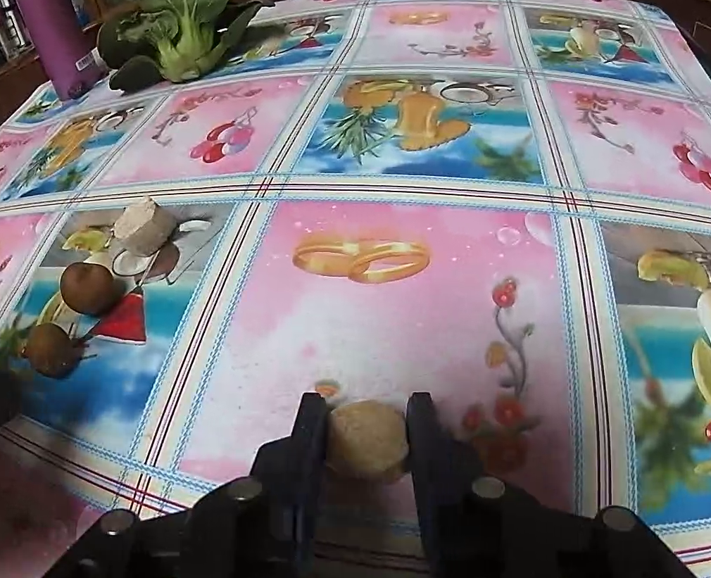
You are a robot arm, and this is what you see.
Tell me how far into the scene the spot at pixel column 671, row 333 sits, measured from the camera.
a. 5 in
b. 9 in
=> a.
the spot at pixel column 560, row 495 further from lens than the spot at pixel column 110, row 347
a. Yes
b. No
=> b.
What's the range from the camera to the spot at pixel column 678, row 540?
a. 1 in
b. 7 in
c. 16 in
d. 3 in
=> d.
